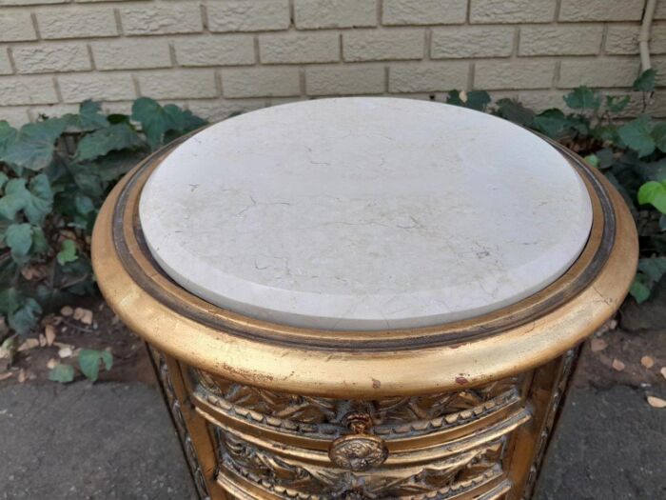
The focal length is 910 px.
(1) Looking at the picture, what's the actual width of the gold drawer knob at (358, 445) (mm)?
Solution: 51 mm
(2) Tell me the actual length of the cream marble top. [mm]
Solution: 433 mm
(3) Work out how far the cream marble top at (364, 215) is from the gilded wooden rim at (366, 350). [mm]
Solution: 168 mm
(4) Depth comparison between the cream marble top and the gilded wooden rim at (366, 350): which is farther?
Solution: the cream marble top
